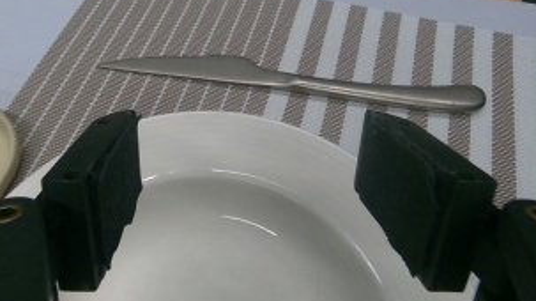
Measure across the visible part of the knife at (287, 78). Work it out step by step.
Real span ≈ 21.9 cm
Edges: (120, 58), (485, 102)
Apparent span = √((485 - 120)² + (102 - 58)²) = 368 px
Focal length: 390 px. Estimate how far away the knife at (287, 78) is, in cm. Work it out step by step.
Distance from the camera = focal length · real span / apparent span = 390 · 21.9 / 368 = 23.2 cm
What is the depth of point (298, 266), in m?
0.176
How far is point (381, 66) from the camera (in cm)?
23.7
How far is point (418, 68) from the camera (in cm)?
23.5
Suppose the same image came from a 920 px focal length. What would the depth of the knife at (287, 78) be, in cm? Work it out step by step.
Distance from the camera = focal length · real span / apparent span = 920 · 21.9 / 368 = 54.8 cm
